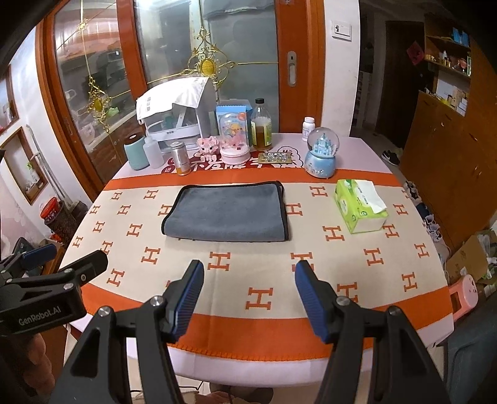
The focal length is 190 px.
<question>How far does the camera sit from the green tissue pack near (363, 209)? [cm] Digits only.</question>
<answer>37.9</answer>
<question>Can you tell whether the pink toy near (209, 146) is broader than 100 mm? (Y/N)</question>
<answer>N</answer>
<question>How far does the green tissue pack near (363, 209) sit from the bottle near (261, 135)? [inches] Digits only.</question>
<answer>17.1</answer>
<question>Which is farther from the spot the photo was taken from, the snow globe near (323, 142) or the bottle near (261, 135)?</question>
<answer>bottle</answer>
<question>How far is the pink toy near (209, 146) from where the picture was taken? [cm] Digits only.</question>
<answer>63.9</answer>
